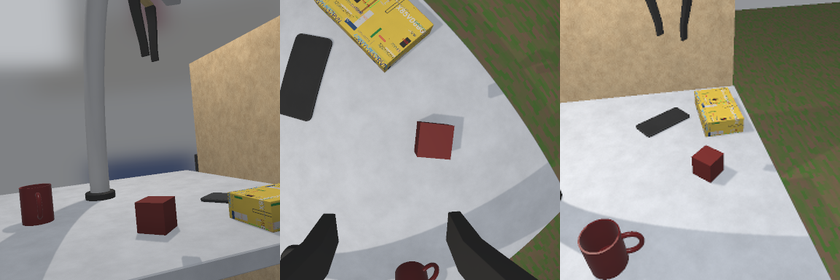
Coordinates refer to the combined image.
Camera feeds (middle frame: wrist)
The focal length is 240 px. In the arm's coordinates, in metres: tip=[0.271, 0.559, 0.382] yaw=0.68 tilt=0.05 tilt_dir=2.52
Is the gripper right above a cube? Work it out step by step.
Cube: at (434, 140)
Where the gripper would land: (393, 141)
Offset right in the image ≈ 0.066 m
Offset up in the image ≈ 0.008 m
Image right, in the arm's axes = (cos(yaw), sin(yaw)) = (cos(0.68), sin(0.68)) = (0.778, 0.629)
Image up, in the arm's axes = (-sin(yaw), cos(yaw)) = (-0.629, 0.778)
Move = offset right * image right + offset up * image up = 0.066 * (0.778, 0.629) + 0.008 * (-0.629, 0.778) = (0.046, 0.048) m
Target = tip + move = (0.271, 0.559) + (0.046, 0.048) = (0.317, 0.607) m
Length of the move = sqrt(0.046^2 + 0.048^2) = 0.066 m
Lined up (within 0.02 m)? 0.066 >= 0.02, so no
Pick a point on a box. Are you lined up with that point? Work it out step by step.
Box: at (379, 26)
Where the gripper would land: (393, 141)
Offset right in the image ≈ -0.021 m
Offset up in the image ≈ 0.197 m
Image right, in the arm's axes = (cos(yaw), sin(yaw)) = (cos(0.68), sin(0.68)) = (0.778, 0.629)
Image up, in the arm's axes = (-sin(yaw), cos(yaw)) = (-0.629, 0.778)
Move = offset right * image right + offset up * image up = -0.021 * (0.778, 0.629) + 0.197 * (-0.629, 0.778) = (-0.140, 0.140) m
Target = tip + move = (0.271, 0.559) + (-0.140, 0.140) = (0.131, 0.699) m
Length of the move = sqrt((-0.140)^2 + 0.140^2) = 0.198 m
Lined up (within 0.02 m)? 0.198 >= 0.02, so no
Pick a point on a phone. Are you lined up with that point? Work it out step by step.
Phone: at (303, 76)
Where the gripper would land: (393, 141)
Offset right in the image ≈ -0.166 m
Offset up in the image ≈ 0.125 m
Image right, in the arm's axes = (cos(yaw), sin(yaw)) = (cos(0.68), sin(0.68)) = (0.778, 0.629)
Image up, in the arm's axes = (-sin(yaw), cos(yaw)) = (-0.629, 0.778)
Move = offset right * image right + offset up * image up = -0.166 * (0.778, 0.629) + 0.125 * (-0.629, 0.778) = (-0.208, -0.007) m
Target = tip + move = (0.271, 0.559) + (-0.208, -0.007) = (0.063, 0.552) m
Length of the move = sqrt((-0.208)^2 + (-0.007)^2) = 0.208 m
Lined up (within 0.02 m)? 0.208 >= 0.02, so no
